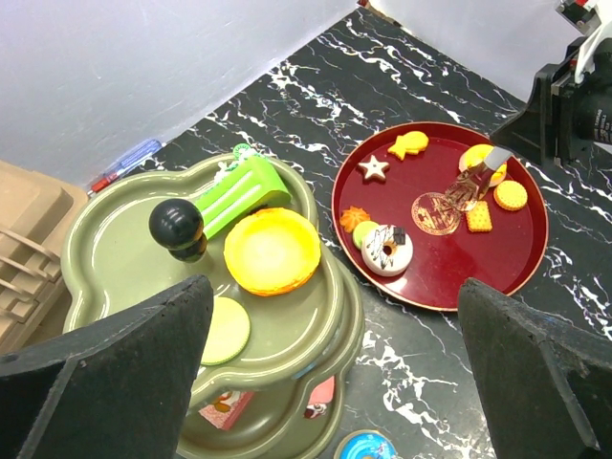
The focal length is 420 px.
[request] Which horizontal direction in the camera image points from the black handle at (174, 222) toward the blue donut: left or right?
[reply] Right
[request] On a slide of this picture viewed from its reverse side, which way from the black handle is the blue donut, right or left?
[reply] Left
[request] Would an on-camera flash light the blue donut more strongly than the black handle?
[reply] No
